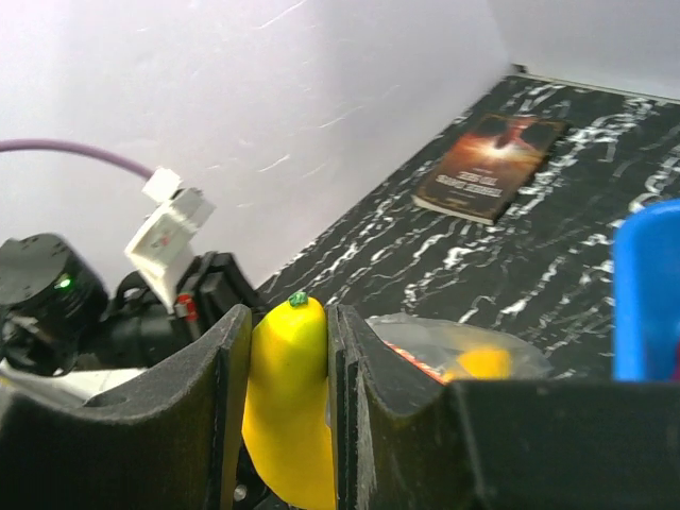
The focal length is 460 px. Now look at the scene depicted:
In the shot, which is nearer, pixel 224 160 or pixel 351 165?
pixel 224 160

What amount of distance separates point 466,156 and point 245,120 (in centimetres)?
36.1

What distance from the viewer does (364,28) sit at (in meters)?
0.756

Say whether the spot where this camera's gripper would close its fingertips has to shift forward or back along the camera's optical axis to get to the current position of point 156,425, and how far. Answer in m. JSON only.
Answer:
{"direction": "back", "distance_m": 0.096}

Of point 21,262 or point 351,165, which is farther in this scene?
point 351,165

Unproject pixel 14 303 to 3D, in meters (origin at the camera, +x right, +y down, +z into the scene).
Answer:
(-0.198, 0.029, 0.267)

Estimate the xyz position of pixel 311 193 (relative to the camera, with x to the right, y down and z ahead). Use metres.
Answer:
(-0.053, -0.113, 0.851)

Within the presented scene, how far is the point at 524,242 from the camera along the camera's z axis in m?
0.605

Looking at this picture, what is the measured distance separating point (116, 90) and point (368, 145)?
0.428m

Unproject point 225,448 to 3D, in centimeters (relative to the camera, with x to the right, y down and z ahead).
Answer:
(-2.5, 4.2, 9.7)

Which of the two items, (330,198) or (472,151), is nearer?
(472,151)

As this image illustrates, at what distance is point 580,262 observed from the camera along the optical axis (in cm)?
54.6

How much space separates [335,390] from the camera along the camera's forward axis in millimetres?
123

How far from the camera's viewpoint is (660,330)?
1.403ft

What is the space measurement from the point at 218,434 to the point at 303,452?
63 mm

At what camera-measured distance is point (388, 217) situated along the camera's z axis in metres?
0.780

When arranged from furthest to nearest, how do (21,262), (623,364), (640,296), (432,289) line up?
1. (432,289)
2. (640,296)
3. (623,364)
4. (21,262)

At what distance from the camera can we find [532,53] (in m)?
0.829

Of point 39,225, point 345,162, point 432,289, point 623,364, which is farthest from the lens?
point 345,162

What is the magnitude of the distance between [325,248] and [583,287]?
0.419m

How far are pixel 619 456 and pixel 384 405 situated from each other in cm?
3.5

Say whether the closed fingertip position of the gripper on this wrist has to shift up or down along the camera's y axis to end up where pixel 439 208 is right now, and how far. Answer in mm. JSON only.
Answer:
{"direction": "up", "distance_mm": 90}

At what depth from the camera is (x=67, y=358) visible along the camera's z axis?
0.331 metres

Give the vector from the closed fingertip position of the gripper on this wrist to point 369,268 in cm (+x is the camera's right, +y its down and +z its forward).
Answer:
(6.0, 0.2, 57.4)

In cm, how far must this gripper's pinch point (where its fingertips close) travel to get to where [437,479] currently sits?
10.7

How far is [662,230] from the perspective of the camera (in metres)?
0.397

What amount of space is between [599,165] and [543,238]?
0.443 feet
